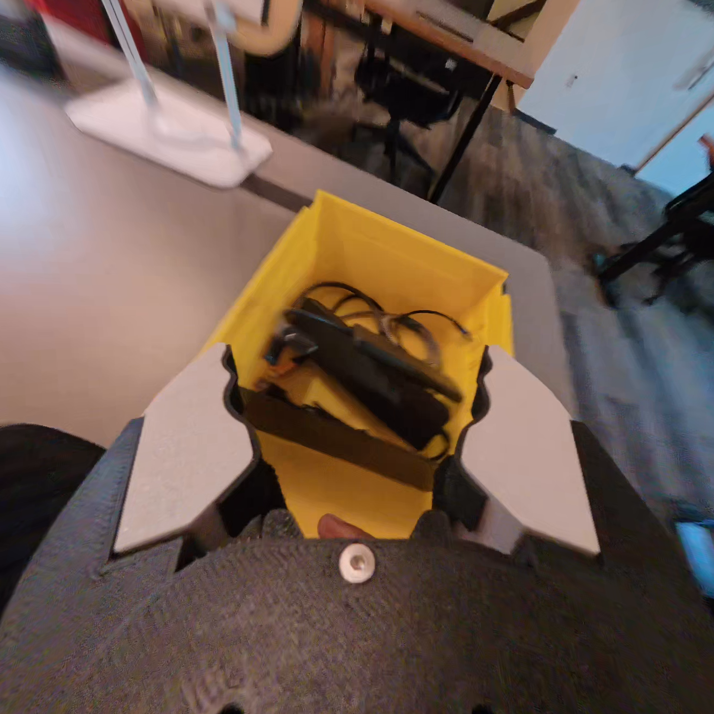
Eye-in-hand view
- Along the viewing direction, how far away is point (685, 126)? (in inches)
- 124.5 inches
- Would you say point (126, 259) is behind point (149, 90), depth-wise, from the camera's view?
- No
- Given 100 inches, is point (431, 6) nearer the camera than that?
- Yes
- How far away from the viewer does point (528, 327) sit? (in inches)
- 17.6 inches
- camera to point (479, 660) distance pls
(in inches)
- 1.6 inches
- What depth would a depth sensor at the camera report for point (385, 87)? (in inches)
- 54.9 inches
